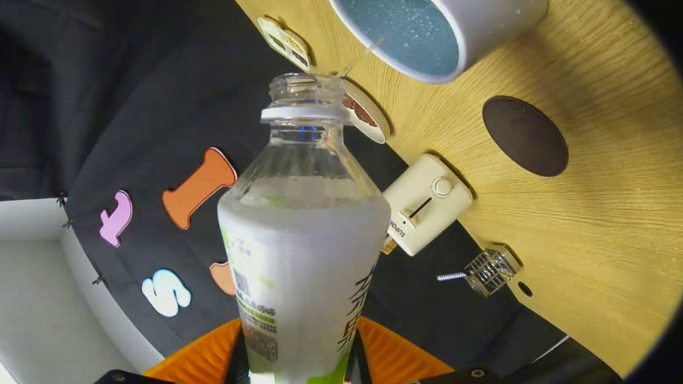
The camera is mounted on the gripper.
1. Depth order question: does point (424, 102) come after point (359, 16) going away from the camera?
Yes.
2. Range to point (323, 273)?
Point (323, 273) is at a depth of 78 millimetres.
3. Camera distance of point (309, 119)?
Looking through the camera, point (309, 119) is about 87 millimetres away.
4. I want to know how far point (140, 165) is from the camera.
Looking through the camera, point (140, 165) is about 916 millimetres away.
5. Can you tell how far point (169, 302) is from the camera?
The z-distance from the camera to point (169, 302) is 897 millimetres.
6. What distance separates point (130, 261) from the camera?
The depth of point (130, 261) is 940 millimetres.
